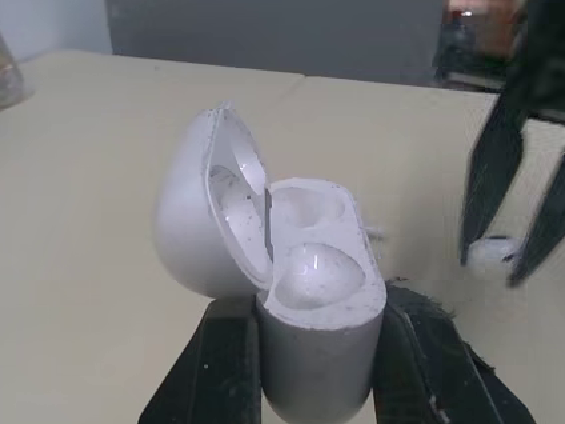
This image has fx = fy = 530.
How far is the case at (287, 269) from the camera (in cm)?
8.6
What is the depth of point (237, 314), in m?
0.078
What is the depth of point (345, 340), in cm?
7.6
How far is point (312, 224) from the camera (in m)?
0.100
